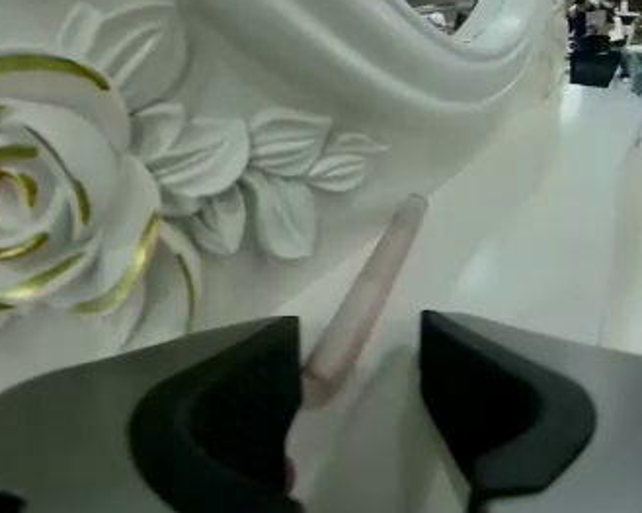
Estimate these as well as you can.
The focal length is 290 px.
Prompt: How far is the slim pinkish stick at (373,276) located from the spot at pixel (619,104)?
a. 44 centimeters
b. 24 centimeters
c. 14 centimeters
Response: a

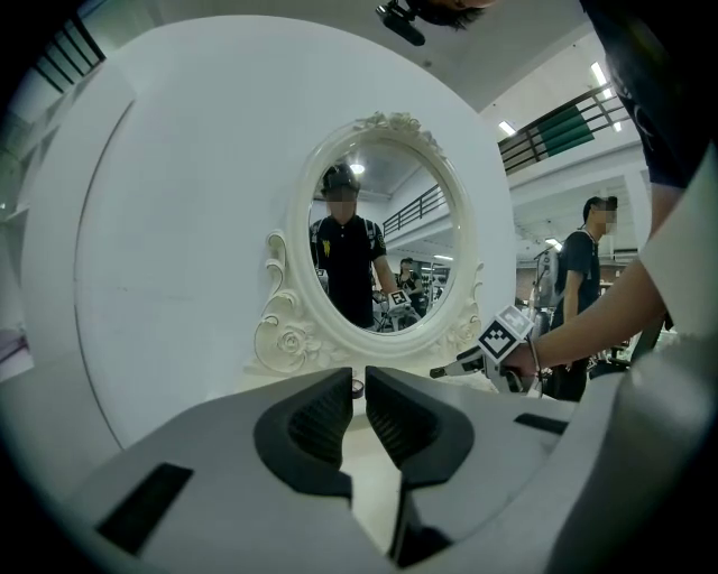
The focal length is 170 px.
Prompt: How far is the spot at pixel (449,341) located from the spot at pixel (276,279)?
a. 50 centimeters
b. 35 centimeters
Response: a

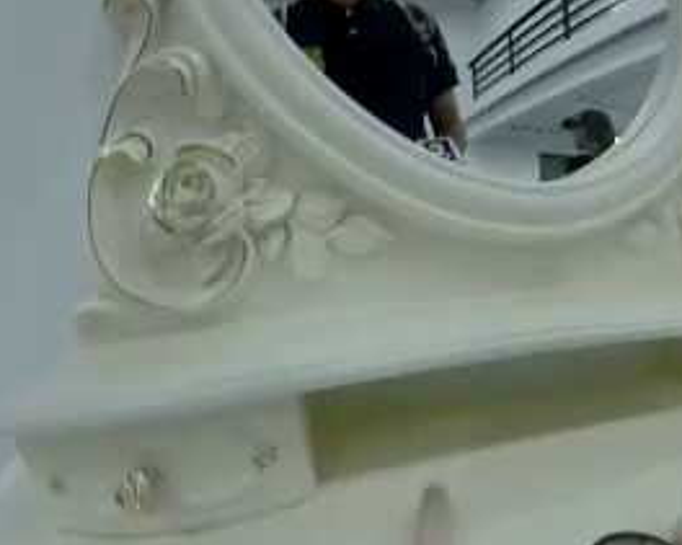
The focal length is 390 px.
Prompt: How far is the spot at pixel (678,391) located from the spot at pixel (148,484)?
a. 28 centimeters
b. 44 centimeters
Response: b

